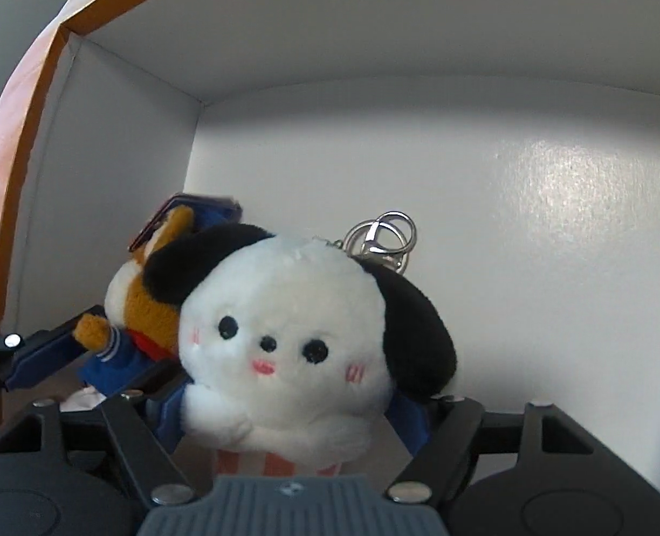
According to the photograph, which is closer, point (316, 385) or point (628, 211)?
point (316, 385)

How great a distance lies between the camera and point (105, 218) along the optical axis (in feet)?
0.59

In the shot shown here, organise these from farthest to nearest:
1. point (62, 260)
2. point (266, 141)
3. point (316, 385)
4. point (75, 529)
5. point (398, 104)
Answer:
point (266, 141) > point (398, 104) > point (62, 260) > point (316, 385) > point (75, 529)

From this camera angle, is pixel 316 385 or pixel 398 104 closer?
pixel 316 385

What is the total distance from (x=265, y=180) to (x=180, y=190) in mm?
57

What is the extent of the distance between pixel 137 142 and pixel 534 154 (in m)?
0.20

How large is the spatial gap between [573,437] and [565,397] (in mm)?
83

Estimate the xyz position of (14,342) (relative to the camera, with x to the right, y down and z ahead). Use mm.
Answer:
(-121, 28, 120)

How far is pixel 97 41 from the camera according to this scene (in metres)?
0.15

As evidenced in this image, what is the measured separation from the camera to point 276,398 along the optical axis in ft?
0.31

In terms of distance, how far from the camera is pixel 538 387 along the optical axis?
14.5 centimetres

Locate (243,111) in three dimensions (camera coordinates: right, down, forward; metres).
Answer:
(-0.048, -0.091, 0.219)

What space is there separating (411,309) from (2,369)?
0.14 meters

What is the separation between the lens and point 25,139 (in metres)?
0.13

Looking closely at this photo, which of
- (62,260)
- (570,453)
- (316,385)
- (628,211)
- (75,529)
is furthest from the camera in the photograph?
(62,260)

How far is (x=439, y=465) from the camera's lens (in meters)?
0.07

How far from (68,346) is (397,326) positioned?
0.13 meters

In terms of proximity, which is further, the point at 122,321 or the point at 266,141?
the point at 266,141

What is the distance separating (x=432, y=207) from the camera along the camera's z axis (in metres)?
0.17

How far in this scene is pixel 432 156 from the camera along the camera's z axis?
17.6 centimetres

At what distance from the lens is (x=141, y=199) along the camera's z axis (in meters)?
0.20

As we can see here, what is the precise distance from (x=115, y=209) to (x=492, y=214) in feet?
0.59

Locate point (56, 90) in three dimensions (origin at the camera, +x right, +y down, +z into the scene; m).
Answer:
(-0.123, -0.085, 0.142)
